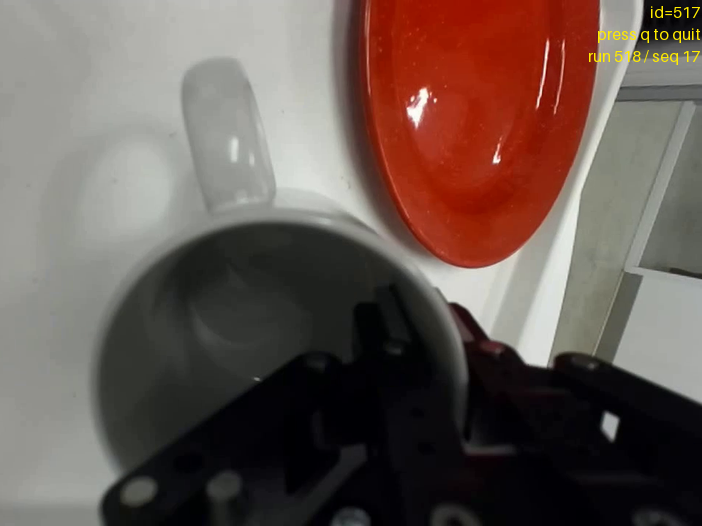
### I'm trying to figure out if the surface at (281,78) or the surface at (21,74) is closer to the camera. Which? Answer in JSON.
{"value": "surface at (21,74)"}

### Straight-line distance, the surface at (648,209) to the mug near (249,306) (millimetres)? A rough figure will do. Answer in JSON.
{"value_mm": 3539}

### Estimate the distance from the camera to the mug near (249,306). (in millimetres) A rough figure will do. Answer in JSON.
{"value_mm": 195}

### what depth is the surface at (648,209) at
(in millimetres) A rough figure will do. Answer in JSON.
{"value_mm": 3253}

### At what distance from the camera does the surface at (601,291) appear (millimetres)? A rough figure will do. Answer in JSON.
{"value_mm": 3074}

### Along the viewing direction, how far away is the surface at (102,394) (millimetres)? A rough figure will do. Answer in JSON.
{"value_mm": 131}

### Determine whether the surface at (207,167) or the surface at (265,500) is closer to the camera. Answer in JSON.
{"value": "surface at (265,500)"}

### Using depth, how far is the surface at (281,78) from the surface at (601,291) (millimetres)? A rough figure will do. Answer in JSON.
{"value_mm": 3173}

